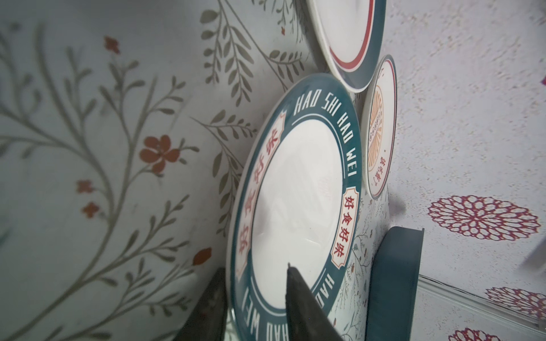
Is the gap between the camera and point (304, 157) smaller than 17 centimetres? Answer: Yes.
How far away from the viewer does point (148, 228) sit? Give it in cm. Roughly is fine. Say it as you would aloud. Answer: Seven centimetres.
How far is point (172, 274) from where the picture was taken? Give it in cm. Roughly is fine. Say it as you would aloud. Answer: Eight centimetres.
